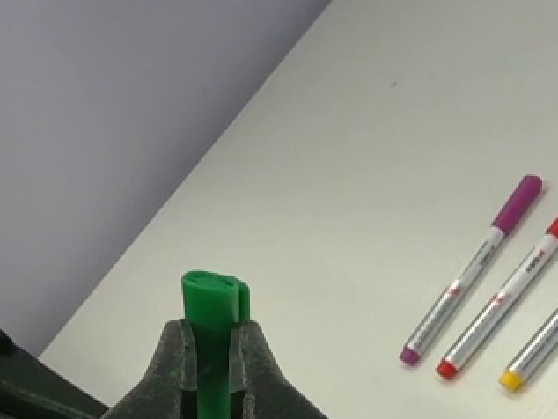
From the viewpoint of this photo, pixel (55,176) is 750 millimetres away.
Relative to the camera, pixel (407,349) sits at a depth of 409 millimetres.
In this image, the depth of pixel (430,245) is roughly 472 millimetres.
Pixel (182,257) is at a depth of 678 millimetres.
